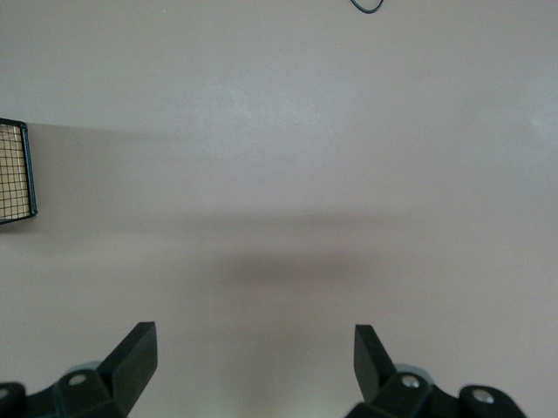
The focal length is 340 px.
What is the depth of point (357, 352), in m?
0.151
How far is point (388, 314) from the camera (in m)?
0.618
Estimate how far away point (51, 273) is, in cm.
59.2
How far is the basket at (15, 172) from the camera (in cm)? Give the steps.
Actual size ≈ 16.2 cm
Opposite edges: (18, 121), (18, 220)
Size in the image = 220 - 121 = 99 px
Depth = focal length · actual size / size in the image = 340 · 16.2 / 99 = 55.6 cm
